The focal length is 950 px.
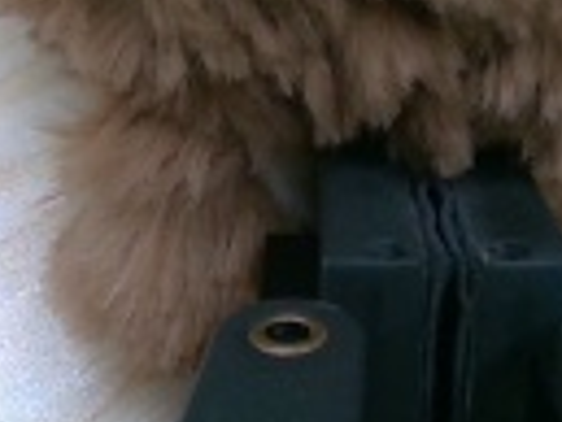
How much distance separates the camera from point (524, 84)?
0.081 m

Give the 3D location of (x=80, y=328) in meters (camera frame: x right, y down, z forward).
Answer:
(-0.022, 0.013, 0.105)

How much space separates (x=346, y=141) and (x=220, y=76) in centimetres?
1.4

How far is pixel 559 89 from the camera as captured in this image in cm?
8.1

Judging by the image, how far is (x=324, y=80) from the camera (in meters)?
0.085

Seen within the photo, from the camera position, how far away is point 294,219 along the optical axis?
9.6 cm

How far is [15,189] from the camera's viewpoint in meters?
0.121

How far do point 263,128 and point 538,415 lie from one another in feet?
0.119

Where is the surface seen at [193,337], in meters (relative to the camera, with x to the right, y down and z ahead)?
(-0.008, 0.012, 0.095)

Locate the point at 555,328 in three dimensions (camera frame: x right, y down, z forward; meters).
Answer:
(0.022, 0.009, 0.074)

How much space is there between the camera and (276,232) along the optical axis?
0.092m

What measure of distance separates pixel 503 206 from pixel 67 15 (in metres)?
0.043

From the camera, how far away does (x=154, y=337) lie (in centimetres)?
9.4

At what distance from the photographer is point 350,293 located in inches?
3.01

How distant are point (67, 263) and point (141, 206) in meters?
0.015

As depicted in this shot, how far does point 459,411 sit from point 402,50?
0.031 meters

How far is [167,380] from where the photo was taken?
9.6 cm
